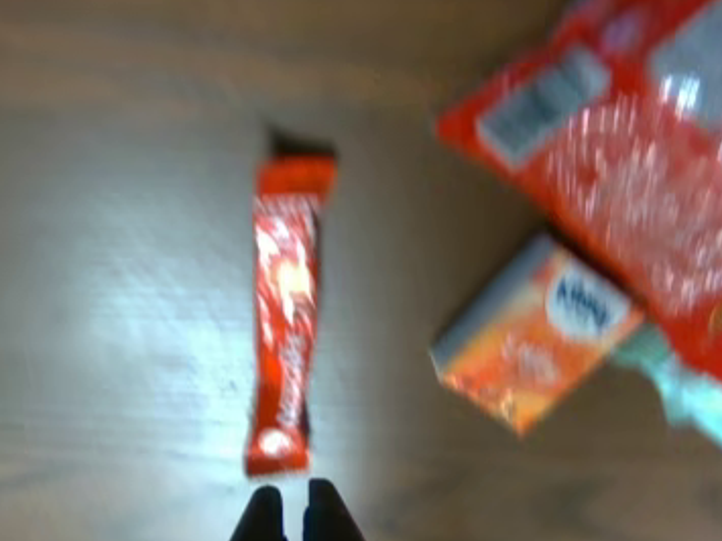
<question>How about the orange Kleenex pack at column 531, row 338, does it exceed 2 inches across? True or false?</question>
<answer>True</answer>
